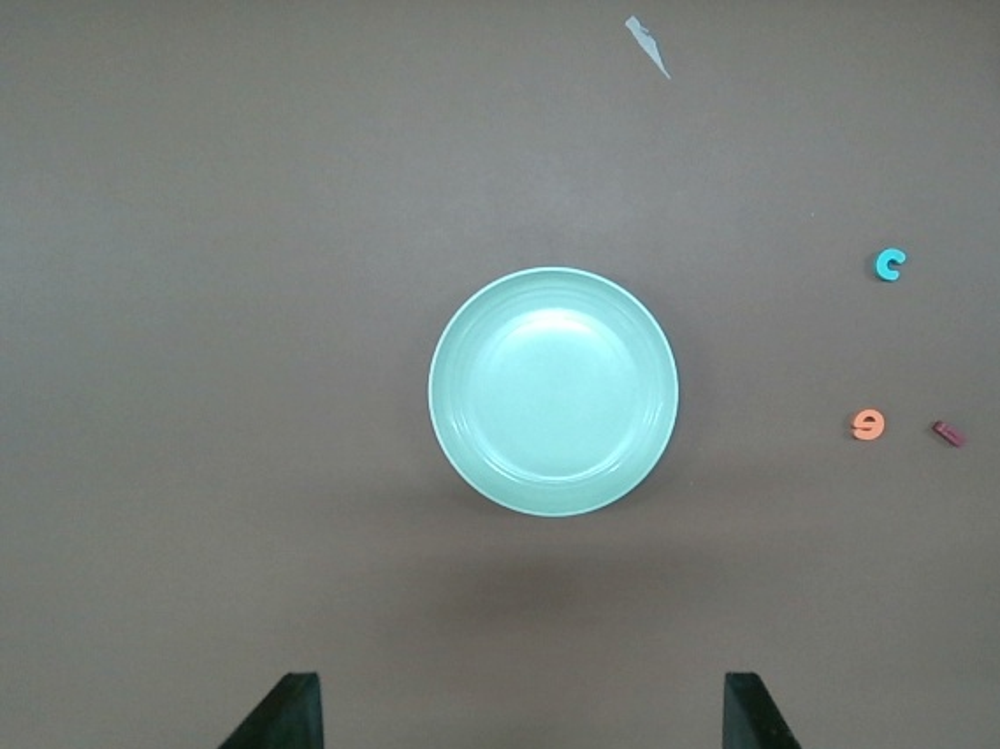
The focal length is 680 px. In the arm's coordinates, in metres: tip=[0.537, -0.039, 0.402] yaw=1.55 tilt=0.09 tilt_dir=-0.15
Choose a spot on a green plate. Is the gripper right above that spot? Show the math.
Green plate: pixel (552, 392)
Spot straight below the gripper: (560, 420)
Gap right in the image ≈ -0.005 m
Gap up in the image ≈ 0.022 m
Image right, in the arm's axes = (cos(yaw), sin(yaw)) = (cos(1.55), sin(1.55)) = (0.021, 1.000)
Image up, in the arm's axes = (-sin(yaw), cos(yaw)) = (-1.000, 0.021)
Move = gap right * image right + gap up * image up = -0.005 * (0.021, 1.000) + 0.022 * (-1.000, 0.021) = (-0.022, -0.005) m
Target = tip + move = (0.537, -0.039) + (-0.022, -0.005) = (0.515, -0.044) m
Length of the move = sqrt((-0.022)^2 + (-0.005)^2) = 0.023 m
Lined up (within 0.02 m)? 0.023 >= 0.02, so no
